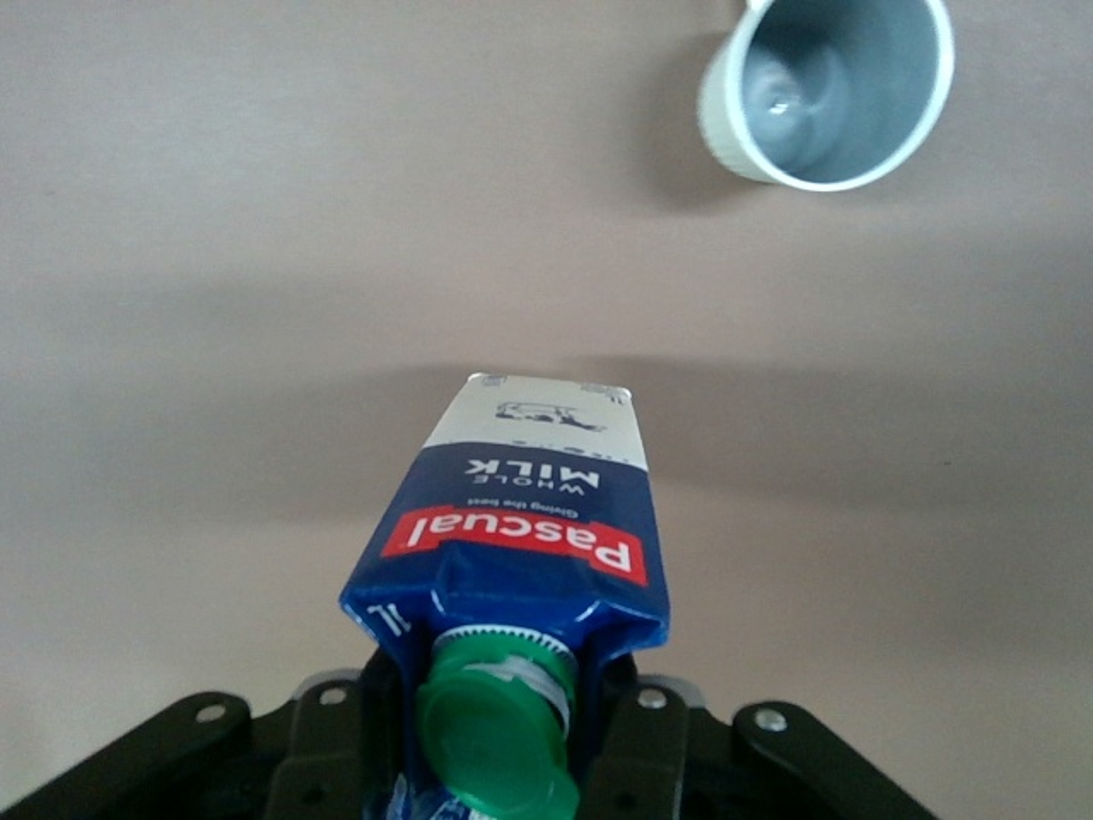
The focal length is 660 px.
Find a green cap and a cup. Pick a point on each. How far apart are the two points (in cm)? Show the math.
Green cap: at (490, 735), depth ≈ 11.9 cm
Cup: at (825, 93), depth ≈ 32.8 cm
Gap in the image plane ≈ 26.4 cm
Depth gap = 32.8 - 11.9 = 20.9 cm
Distance = sqrt(gap in the image plane^2 + depth gap^2) = sqrt(26.4^2 + 20.9^2) = 33.7 cm
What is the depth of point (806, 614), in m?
0.435
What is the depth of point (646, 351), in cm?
38.4
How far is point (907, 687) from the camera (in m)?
0.450
